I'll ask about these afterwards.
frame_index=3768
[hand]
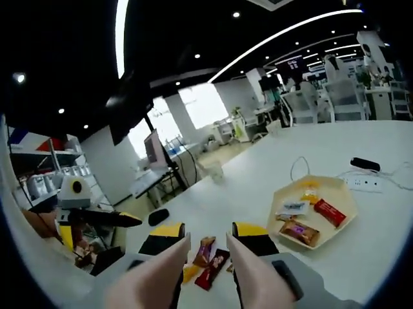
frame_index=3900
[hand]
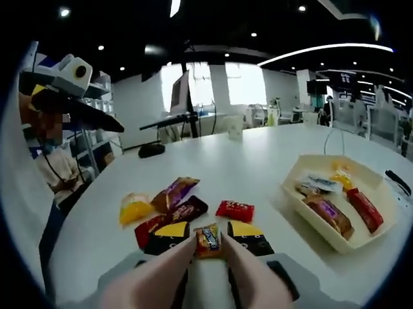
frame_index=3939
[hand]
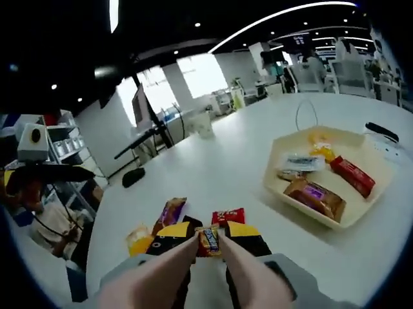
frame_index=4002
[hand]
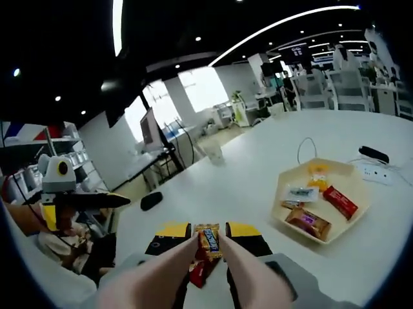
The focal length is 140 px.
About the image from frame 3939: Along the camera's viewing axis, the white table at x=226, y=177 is 0.25 metres out.
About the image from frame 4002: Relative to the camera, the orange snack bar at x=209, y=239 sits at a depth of 0.10 metres.
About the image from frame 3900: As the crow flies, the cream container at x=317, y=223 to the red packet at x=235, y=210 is 0.09 metres.
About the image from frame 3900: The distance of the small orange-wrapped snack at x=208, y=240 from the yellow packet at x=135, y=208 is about 0.11 metres.
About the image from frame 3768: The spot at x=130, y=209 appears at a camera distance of 2.94 metres.
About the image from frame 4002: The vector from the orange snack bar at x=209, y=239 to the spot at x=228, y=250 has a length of 0.04 metres.
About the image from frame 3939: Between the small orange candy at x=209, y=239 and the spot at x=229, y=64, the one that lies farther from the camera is the spot at x=229, y=64.
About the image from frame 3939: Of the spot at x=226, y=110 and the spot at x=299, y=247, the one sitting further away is the spot at x=226, y=110.
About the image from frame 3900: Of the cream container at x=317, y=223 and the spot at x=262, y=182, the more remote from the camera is the spot at x=262, y=182.
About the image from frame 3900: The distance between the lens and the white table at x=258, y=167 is 0.26 metres.
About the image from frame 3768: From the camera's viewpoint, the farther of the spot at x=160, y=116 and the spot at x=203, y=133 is the spot at x=203, y=133.
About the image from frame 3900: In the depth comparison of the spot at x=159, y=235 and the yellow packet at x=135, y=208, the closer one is the spot at x=159, y=235.
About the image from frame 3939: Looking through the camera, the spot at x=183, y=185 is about 0.28 metres away.
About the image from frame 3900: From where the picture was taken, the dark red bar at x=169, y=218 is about 0.14 metres away.
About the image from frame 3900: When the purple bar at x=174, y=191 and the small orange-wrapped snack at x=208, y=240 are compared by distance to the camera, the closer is the small orange-wrapped snack.
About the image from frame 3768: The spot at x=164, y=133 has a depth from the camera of 4.52 metres.
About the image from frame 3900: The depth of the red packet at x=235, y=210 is 0.15 metres.
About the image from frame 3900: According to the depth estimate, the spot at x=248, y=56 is 3.98 metres from the camera.
